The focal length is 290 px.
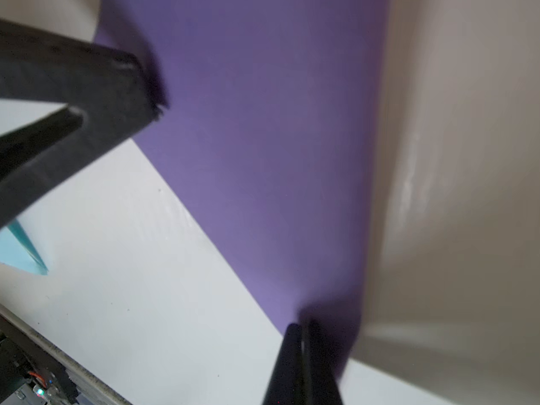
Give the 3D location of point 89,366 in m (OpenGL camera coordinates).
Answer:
(-0.168, -0.143, -0.299)

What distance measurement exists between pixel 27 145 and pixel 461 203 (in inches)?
4.08

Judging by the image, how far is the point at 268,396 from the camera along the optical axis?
0.229 ft

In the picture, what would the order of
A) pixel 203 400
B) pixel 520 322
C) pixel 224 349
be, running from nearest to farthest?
pixel 520 322 < pixel 224 349 < pixel 203 400

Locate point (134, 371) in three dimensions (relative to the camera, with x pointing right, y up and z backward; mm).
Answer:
(-97, -113, -228)

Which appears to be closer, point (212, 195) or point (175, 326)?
point (212, 195)

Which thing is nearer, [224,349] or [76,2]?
[76,2]

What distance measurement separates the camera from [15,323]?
1.256 ft

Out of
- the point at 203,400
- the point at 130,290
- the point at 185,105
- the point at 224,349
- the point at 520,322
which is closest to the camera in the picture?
the point at 520,322

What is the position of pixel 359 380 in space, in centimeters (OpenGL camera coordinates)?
(2.9, -5.2, -9.2)

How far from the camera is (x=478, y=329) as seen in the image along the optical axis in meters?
0.063

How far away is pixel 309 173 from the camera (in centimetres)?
6.6

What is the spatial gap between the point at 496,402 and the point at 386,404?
0.031m

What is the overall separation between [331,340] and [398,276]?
3.6cm

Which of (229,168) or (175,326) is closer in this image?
(229,168)

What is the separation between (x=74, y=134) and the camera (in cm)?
7.5

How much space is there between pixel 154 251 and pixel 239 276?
0.045 metres

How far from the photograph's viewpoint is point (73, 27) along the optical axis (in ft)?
0.284

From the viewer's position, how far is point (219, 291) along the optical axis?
0.120 m

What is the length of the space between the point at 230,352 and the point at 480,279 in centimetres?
11.4

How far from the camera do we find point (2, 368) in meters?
0.383

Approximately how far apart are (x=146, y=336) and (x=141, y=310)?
2.6 centimetres

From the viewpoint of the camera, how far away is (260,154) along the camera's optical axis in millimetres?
72
